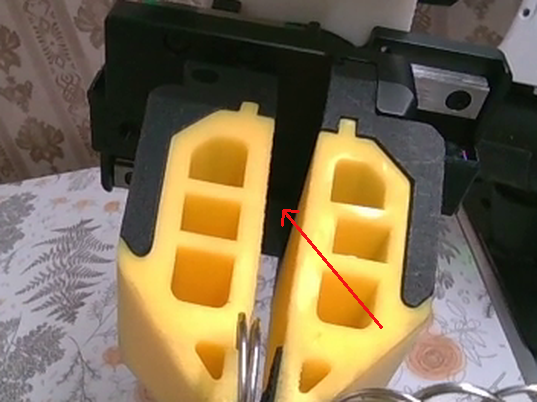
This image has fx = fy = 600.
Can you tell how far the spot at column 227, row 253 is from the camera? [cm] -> 10.7 cm
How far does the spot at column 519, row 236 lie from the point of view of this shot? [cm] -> 44.2 cm
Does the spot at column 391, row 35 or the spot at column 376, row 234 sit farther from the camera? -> the spot at column 391, row 35
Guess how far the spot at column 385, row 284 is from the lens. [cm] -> 10.9 cm
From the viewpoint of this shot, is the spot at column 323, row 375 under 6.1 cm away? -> no
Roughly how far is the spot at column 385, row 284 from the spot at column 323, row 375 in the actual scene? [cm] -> 2.0 cm
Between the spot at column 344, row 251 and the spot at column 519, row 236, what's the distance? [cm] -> 36.5 cm
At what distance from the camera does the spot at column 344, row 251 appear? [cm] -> 11.7 cm
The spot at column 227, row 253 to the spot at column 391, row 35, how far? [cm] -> 7.3 cm
